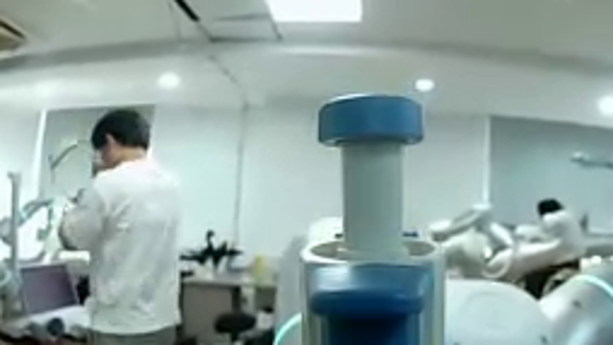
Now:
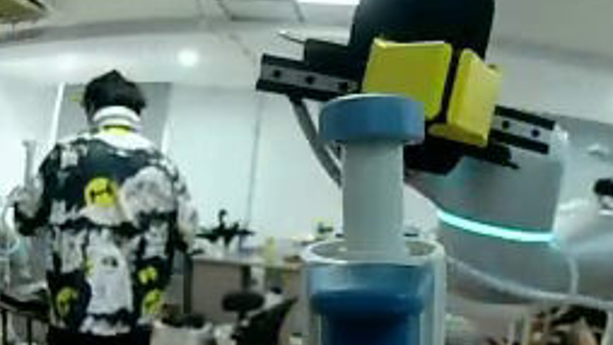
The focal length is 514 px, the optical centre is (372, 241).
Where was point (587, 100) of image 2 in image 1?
[569, 103]
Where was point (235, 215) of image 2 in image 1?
[222, 235]
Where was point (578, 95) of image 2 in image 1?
[559, 99]
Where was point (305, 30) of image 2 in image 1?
[284, 47]
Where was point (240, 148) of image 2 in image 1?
[224, 167]
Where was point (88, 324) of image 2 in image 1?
moved
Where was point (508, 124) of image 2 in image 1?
moved
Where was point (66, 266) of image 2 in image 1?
moved
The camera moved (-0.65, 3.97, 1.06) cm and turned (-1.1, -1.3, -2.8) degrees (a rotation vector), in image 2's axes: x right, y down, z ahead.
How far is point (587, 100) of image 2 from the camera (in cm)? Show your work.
Same point in image 1: (569, 103)
Lens distortion: too large to triangulate
Depth ≈ 453.6 cm
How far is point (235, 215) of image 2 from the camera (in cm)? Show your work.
Same point in image 1: (222, 235)
Lens distortion: small
Corrected for the turn = (222, 235) rotated by (1.1, 1.3, 2.8) degrees = (235, 218)
Shift in y = 218 - 215 = 3 px, too small to triangulate
Depth ≈ 528.1 cm
